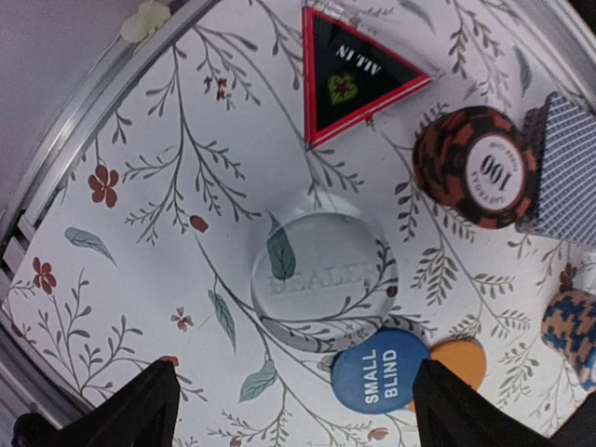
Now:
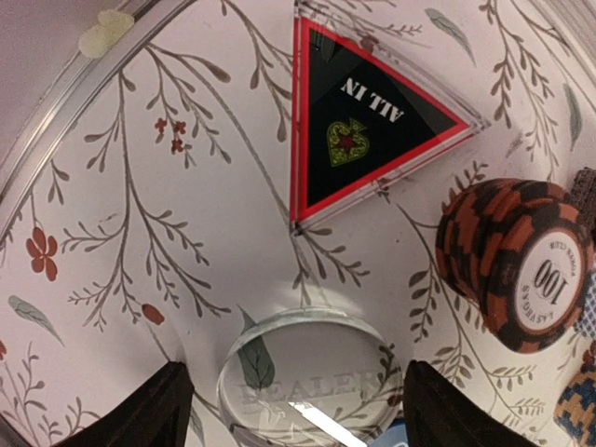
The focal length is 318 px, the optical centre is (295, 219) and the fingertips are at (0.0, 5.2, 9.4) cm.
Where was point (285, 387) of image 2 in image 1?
[305, 277]
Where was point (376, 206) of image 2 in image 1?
[366, 133]
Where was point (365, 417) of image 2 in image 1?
[369, 307]
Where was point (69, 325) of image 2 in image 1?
[123, 244]
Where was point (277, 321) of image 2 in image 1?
[297, 219]
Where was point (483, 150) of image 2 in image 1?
[445, 94]
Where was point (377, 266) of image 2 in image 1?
[369, 177]
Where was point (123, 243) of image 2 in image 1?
[177, 168]
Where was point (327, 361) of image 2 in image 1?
[337, 252]
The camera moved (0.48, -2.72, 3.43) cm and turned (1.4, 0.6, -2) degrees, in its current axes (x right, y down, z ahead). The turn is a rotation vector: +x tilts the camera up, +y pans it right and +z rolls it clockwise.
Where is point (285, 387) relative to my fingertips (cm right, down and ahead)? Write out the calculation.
Same point in image 1: (305, 277)
Lens distortion: too large to triangulate
Depth by eye ≈ 9.6 cm
Right of the camera ≈ -0.3 cm
Down from the camera ≈ 5.6 cm
Offset = (right, down, depth) - fingertips = (-0.3, 5.6, 9.6) - (0.0, 5.2, 9.4) = (-0.3, 0.4, 0.2) cm
Between the fingers? yes
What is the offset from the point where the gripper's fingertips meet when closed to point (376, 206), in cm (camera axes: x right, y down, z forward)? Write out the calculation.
Same point in image 1: (366, 133)
Lens distortion: small
Without the rotation = (366, 133) rotated by (-1.4, -0.6, 2) degrees = (365, 144)
Disparity in y = 144 - 206 = -62 px
Pixels from centre = 144 - 219 = -75 px
Depth = (focal length * move down - pixels from centre * move ahead) / disparity = (318 * (-2.72) - (-75) * 3.43) / (-62) = (-864.96 - (-257.25)) / (-62) = -607.71 / (-62) = 9.8 cm
Right of the camera = (x - centre x) * depth / focal length = (376 - 295) * 9.8 / 318 = 2.5 cm
Down from the camera = (y - centre y) * depth / focal length = (206 - 219) * 9.8 / 318 = -0.4 cm
Offset = (right, down, depth) - fingertips = (2.5, -0.4, 9.8) - (0.0, 5.2, 9.4) = (2.5, -5.6, 0.4) cm
Between the fingers? no
